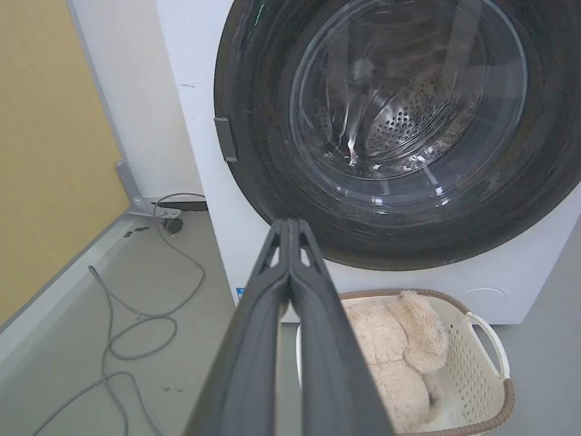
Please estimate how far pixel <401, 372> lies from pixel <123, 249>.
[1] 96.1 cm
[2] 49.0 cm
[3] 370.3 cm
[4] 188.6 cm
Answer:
[1] 96.1 cm
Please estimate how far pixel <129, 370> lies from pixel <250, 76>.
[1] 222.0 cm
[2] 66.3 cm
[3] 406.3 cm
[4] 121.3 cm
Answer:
[2] 66.3 cm
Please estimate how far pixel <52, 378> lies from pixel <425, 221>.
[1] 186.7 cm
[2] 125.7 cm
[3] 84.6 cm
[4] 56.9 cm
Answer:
[3] 84.6 cm
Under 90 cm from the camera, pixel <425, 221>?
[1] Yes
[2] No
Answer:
[1] Yes
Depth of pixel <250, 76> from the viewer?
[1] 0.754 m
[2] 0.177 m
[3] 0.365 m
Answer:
[3] 0.365 m
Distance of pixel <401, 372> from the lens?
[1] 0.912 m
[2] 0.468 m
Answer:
[2] 0.468 m
